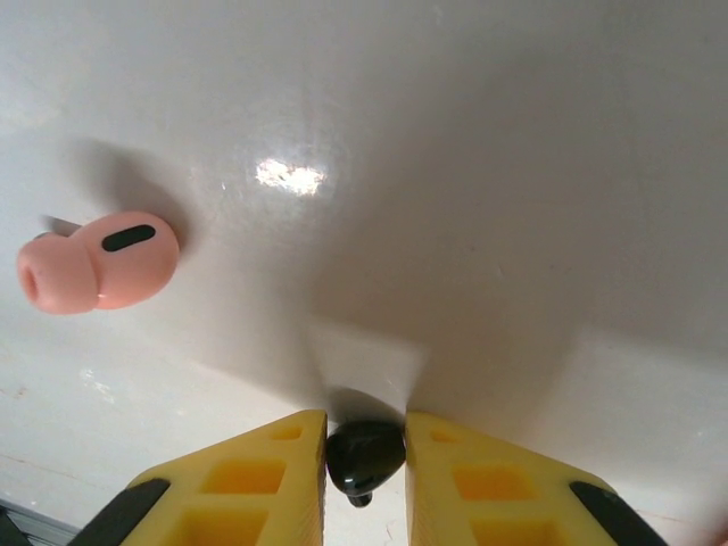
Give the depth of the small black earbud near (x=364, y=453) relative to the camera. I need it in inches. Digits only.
3.3

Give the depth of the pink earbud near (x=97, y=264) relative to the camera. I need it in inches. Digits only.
2.6

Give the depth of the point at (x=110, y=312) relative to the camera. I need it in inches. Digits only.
3.8

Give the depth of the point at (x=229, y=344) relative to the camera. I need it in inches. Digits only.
3.6

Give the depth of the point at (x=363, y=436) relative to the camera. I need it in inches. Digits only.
3.4

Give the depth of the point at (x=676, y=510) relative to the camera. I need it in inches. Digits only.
3.3

